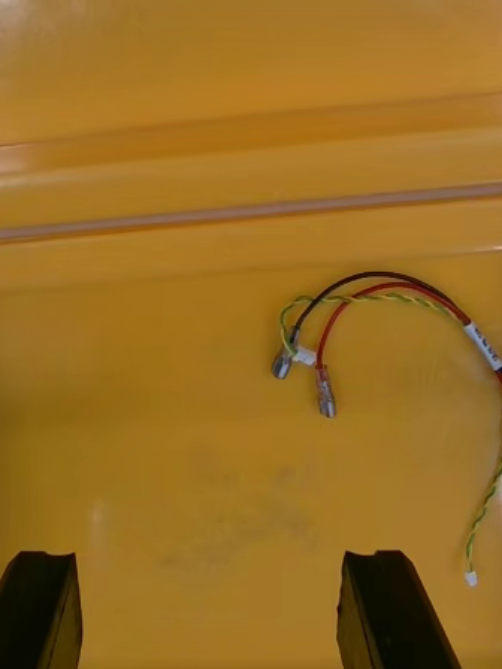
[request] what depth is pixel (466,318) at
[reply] 0.238 metres
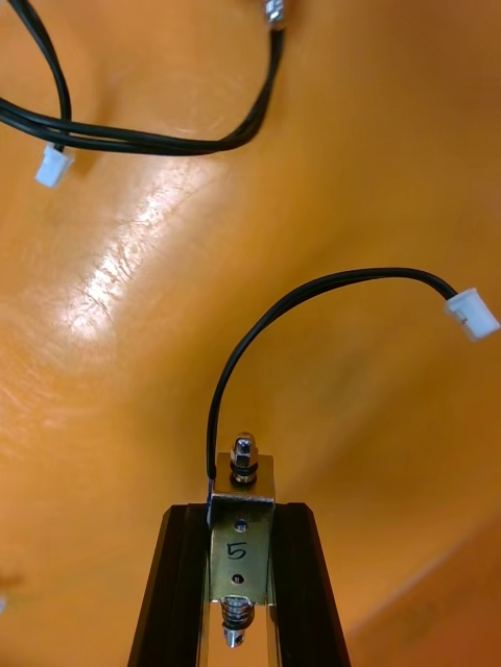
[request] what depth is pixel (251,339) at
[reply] 0.107 metres
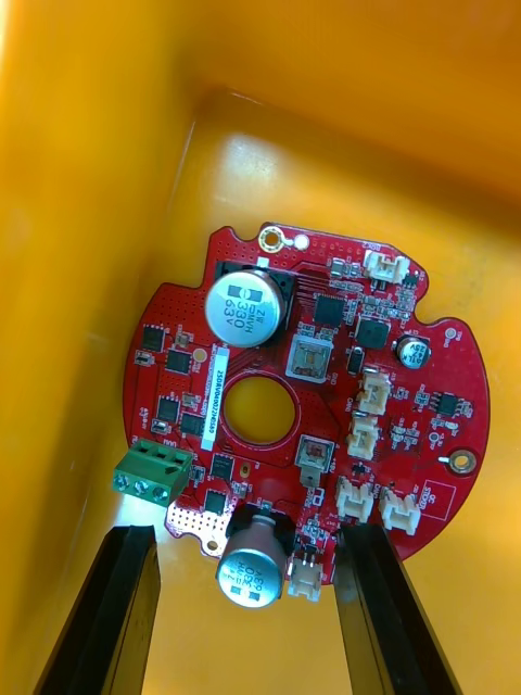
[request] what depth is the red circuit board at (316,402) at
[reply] 0.106 metres
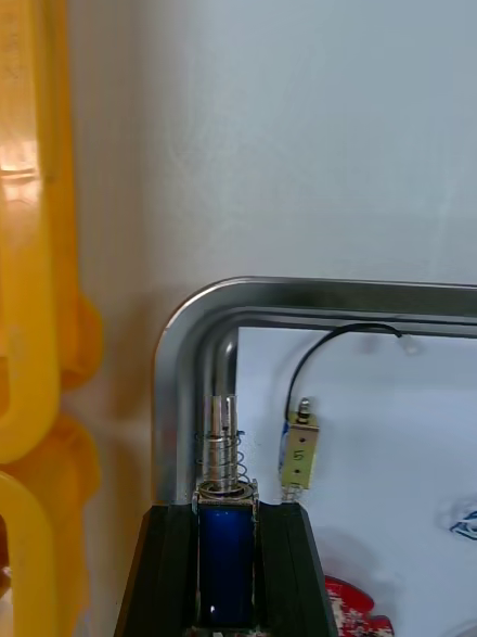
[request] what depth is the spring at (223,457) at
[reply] 0.102 metres
